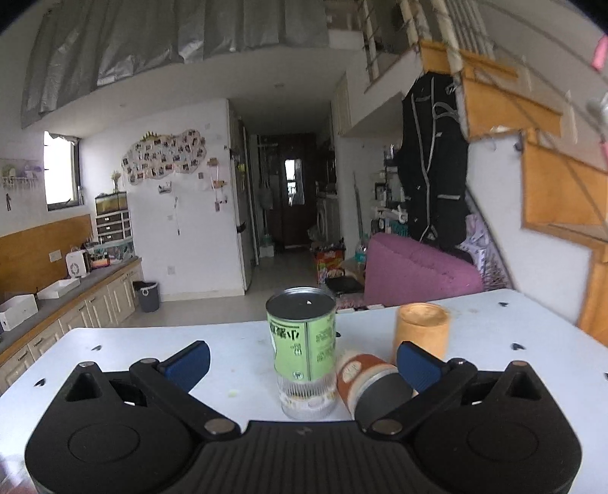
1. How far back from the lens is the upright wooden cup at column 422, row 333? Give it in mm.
It's 289 mm away.
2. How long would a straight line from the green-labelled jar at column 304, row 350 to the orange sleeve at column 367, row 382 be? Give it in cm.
Close to 7.2 cm.
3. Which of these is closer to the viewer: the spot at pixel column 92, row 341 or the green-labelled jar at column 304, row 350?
Should be the green-labelled jar at column 304, row 350.
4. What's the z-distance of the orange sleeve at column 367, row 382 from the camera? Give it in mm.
Close to 270 mm.
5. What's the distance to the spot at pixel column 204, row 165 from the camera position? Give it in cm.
234.6 cm or so.
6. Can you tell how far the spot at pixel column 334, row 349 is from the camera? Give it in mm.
297 mm from the camera.
